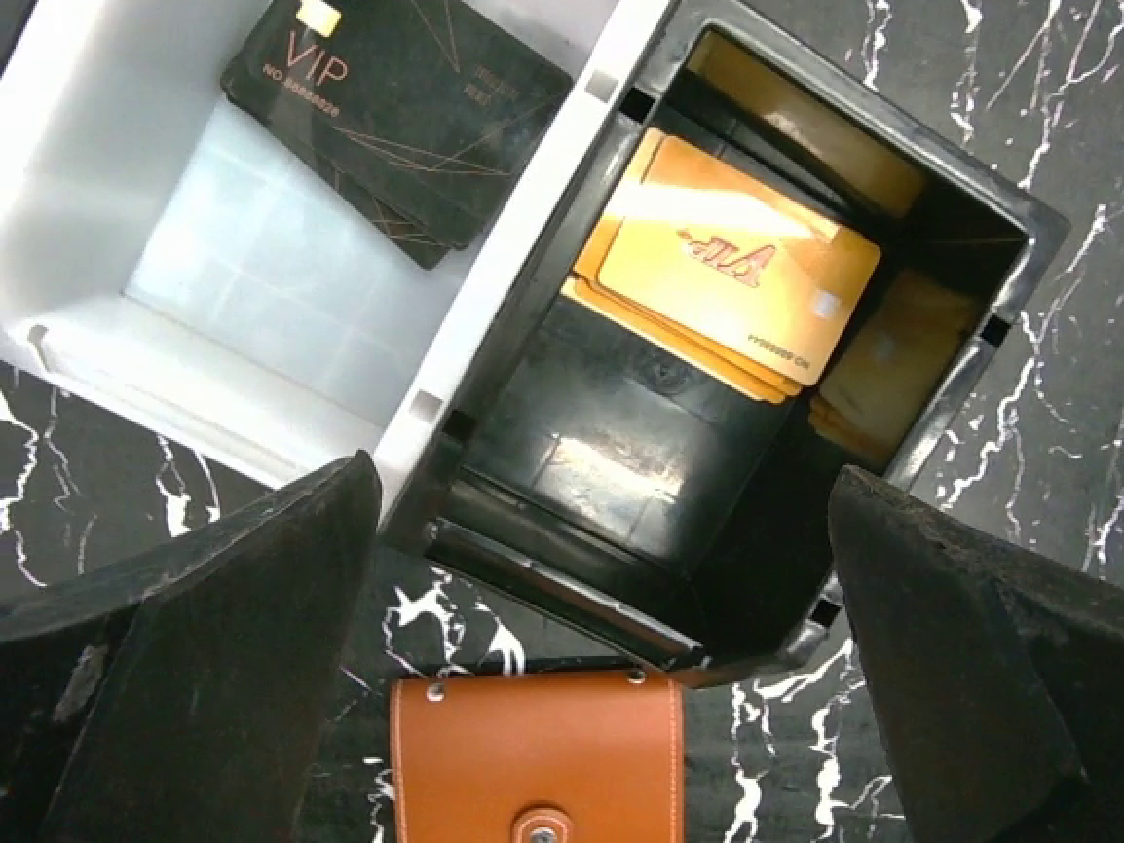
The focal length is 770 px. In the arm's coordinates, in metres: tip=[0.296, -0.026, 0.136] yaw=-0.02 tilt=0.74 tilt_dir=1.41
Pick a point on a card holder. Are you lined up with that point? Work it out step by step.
Card holder: pixel (569, 756)
Where the gripper would land, going straight down: (564, 385)
Error right in the picture ~ 0.000 m
Error up in the picture ~ -0.133 m
Picture right, in the arm's axes = (cos(yaw), sin(yaw)) = (cos(-0.02), sin(-0.02)) = (1.000, -0.020)
Picture up, in the arm's axes = (-sin(yaw), cos(yaw)) = (0.020, 1.000)
Move = error right * picture right + error up * picture up = 0.000 * (1.000, -0.020) + (-0.133) * (0.020, 1.000) = (-0.003, -0.133) m
Goal = tip + move = (0.296, -0.026) + (-0.003, -0.133) = (0.293, -0.159) m
Distance to move = sqrt((-0.003)**2 + (-0.133)**2) = 0.133 m
Lined up (within 0.02 m)? 0.133 >= 0.02, so no
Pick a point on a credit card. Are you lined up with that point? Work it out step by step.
Credit card: pixel (711, 250)
Where the gripper would land, going straight down: (564, 385)
Error right in the picture ~ 0.049 m
Error up in the picture ~ 0.047 m
Picture right, in the arm's axes = (cos(yaw), sin(yaw)) = (cos(-0.02), sin(-0.02)) = (1.000, -0.020)
Picture up, in the arm's axes = (-sin(yaw), cos(yaw)) = (0.020, 1.000)
Move = error right * picture right + error up * picture up = 0.049 * (1.000, -0.020) + 0.047 * (0.020, 1.000) = (0.050, 0.046) m
Goal = tip + move = (0.296, -0.026) + (0.050, 0.046) = (0.346, 0.020) m
Distance to move = sqrt(0.050**2 + 0.046**2) = 0.068 m
Lined up (within 0.02 m)? 0.068 >= 0.02, so no
